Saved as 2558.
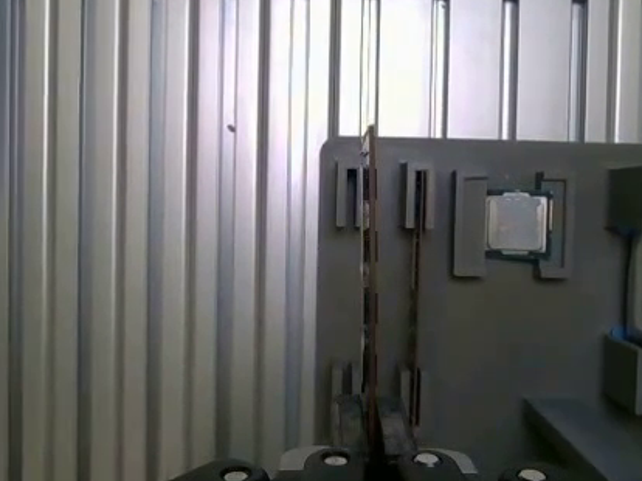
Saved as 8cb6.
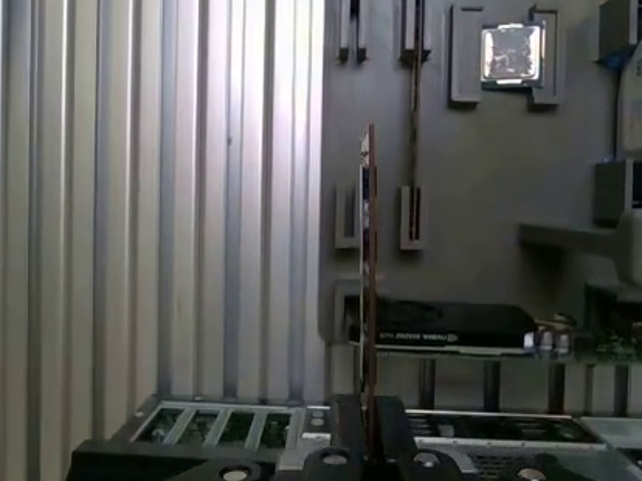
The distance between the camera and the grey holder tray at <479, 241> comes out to 35.8cm.
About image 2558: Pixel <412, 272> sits 33.8cm from the camera.
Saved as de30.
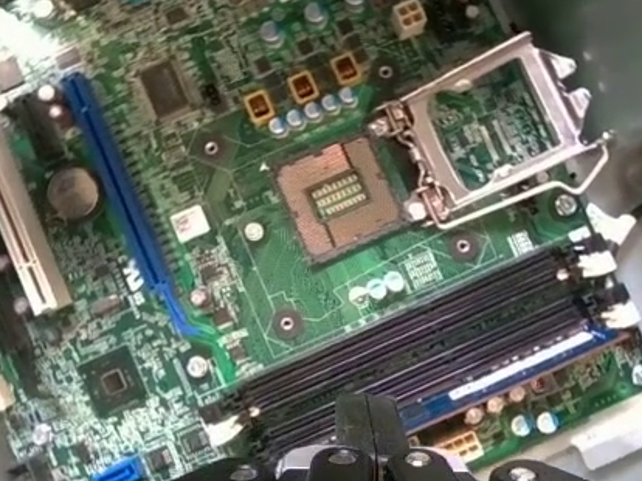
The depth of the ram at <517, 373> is 21.0cm.
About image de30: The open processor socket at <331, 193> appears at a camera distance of 24.0cm.
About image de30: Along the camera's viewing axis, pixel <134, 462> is 23.6cm out.
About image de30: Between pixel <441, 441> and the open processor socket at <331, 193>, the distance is 10.2cm.
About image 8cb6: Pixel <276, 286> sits 36.5cm from the camera.
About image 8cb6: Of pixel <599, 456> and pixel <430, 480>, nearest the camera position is pixel <430, 480>.
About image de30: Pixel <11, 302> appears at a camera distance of 23.6cm.
